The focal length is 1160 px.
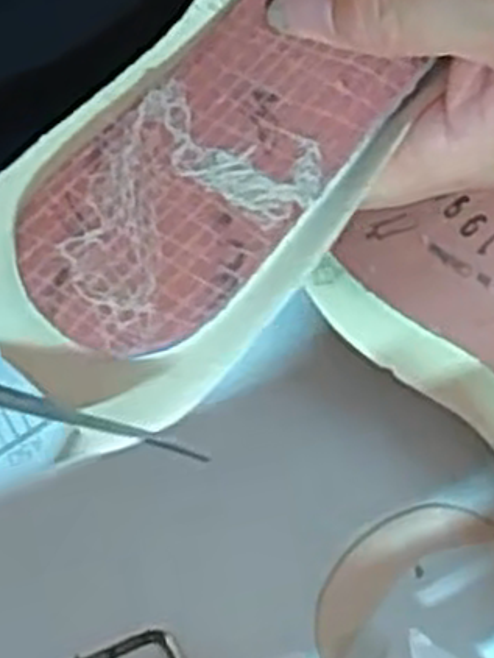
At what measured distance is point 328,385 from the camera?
0.419 m

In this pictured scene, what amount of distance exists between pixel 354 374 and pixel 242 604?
0.287 feet

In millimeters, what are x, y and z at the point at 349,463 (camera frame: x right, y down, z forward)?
(36, 46, 414)

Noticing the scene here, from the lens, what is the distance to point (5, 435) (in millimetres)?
411

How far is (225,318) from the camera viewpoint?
27.5 cm

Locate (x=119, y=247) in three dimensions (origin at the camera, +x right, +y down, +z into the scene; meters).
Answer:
(-0.031, -0.020, 0.276)

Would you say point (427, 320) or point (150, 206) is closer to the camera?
point (150, 206)

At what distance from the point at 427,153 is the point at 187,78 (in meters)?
0.064

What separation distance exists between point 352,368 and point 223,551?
7.8 cm

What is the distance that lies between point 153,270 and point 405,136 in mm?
68

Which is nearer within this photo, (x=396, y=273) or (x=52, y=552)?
(x=396, y=273)

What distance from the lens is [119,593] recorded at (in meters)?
0.409

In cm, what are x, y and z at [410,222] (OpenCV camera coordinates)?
(5.0, -3.3, 35.5)

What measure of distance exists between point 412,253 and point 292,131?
3.39 inches

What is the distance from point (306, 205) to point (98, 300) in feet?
0.180

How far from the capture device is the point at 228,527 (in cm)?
41.3

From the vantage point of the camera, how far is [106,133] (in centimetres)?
28.6

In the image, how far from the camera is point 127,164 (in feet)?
0.927

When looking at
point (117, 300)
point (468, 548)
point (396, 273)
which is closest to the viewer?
point (117, 300)

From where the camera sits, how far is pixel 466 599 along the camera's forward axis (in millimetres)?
410

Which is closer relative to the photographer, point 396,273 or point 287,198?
point 287,198

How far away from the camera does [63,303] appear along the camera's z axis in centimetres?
27.4

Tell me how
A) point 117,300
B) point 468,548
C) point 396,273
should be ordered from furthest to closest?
point 468,548 > point 396,273 > point 117,300
